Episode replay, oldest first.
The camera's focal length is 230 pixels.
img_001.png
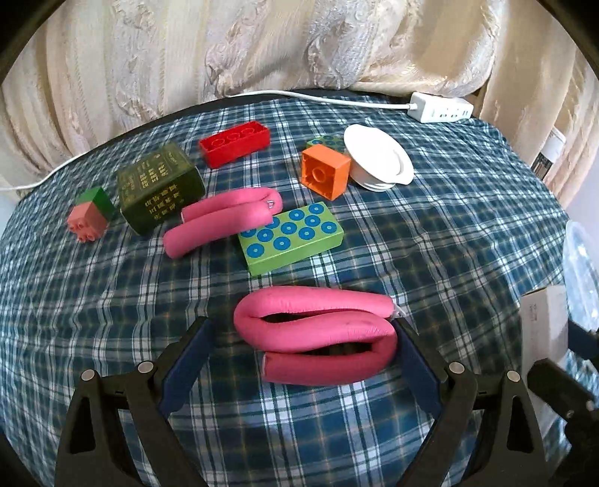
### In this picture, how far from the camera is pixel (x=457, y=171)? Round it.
20 cm

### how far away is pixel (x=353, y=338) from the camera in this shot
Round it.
10 cm

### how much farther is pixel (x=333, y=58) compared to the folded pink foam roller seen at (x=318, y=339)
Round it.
14 cm

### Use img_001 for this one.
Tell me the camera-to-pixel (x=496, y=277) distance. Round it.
13 cm

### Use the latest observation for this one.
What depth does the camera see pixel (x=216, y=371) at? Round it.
10 cm

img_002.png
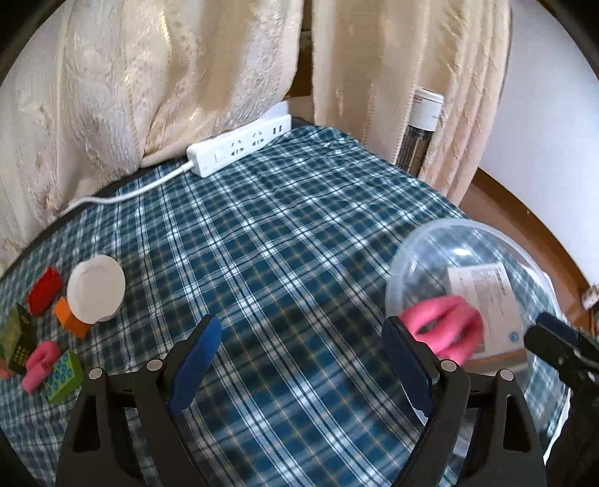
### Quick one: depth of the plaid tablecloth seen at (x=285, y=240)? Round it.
21 cm

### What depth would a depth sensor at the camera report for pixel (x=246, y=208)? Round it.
24 cm

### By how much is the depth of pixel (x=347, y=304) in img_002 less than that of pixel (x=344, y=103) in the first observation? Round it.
10 cm

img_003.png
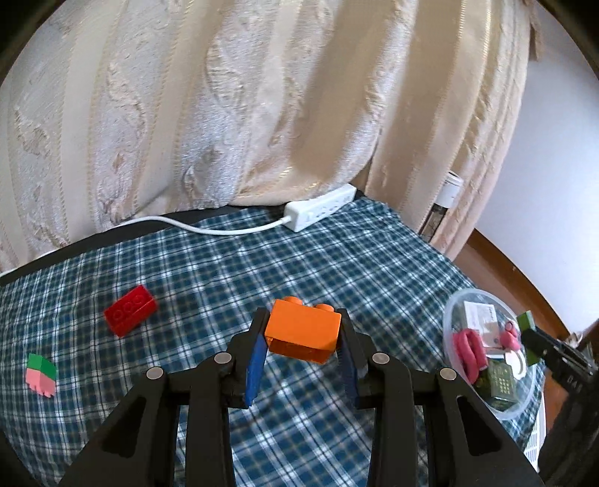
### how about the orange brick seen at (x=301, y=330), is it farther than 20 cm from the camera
no

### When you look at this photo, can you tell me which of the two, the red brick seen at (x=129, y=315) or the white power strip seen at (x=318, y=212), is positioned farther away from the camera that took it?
the white power strip

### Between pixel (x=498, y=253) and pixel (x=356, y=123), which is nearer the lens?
pixel (x=356, y=123)

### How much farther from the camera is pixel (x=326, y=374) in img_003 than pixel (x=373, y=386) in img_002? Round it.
8 cm

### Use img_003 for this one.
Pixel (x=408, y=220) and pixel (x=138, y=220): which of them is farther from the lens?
pixel (x=408, y=220)

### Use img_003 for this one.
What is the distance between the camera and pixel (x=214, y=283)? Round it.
27 cm

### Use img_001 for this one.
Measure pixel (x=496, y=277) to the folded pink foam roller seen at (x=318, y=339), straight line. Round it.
15 cm

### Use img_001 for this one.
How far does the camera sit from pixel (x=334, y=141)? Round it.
19 cm

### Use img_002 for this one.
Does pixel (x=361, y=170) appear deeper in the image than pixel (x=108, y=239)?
yes

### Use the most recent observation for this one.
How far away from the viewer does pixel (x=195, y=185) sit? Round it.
31 cm

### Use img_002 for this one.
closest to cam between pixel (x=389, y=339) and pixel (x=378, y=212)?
pixel (x=389, y=339)

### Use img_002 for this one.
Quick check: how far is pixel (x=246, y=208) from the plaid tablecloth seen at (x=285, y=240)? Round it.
6 cm

